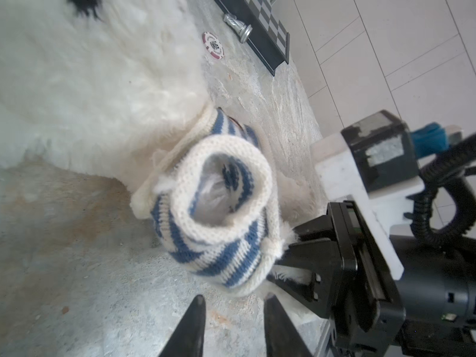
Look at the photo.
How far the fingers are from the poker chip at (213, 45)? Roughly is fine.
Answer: Approximately 34 cm.
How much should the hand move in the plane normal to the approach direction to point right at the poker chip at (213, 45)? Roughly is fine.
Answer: Left by 3 cm, up by 14 cm.
